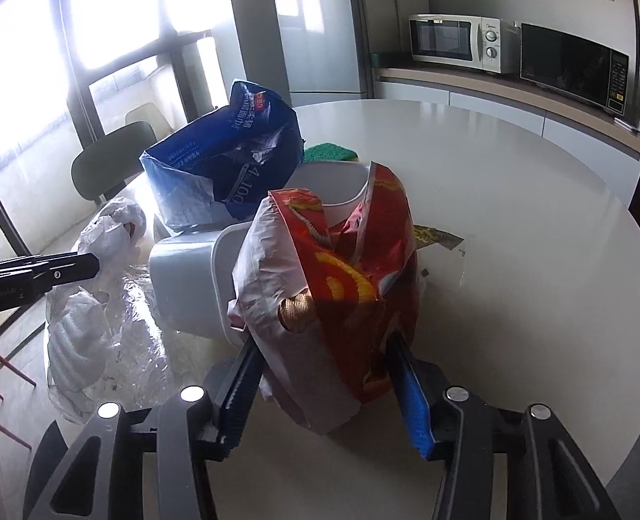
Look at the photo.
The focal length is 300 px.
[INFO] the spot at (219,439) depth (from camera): 0.06 m
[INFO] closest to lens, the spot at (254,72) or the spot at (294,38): the spot at (294,38)
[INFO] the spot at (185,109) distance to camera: 1.68 m
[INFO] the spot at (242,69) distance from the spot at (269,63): 0.16 m
